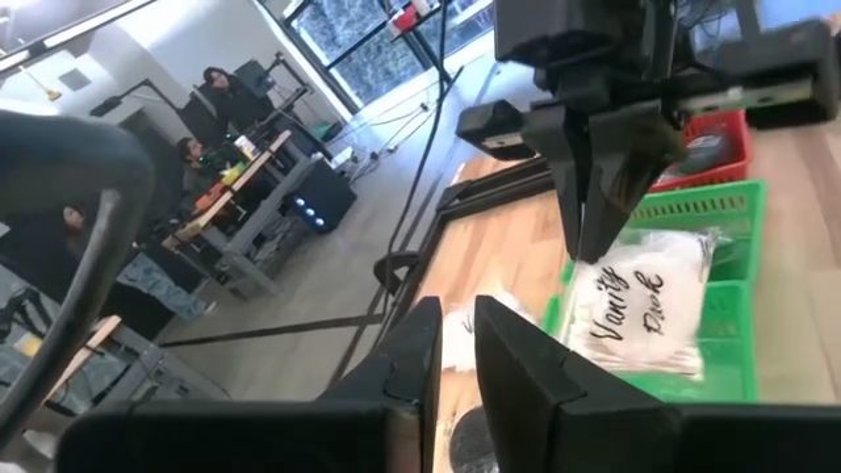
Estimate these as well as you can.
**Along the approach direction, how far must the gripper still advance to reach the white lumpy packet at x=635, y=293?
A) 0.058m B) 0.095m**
B

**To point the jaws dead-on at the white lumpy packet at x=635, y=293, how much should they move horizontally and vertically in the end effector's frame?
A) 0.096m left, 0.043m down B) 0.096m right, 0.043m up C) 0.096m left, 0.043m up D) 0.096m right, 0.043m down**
D

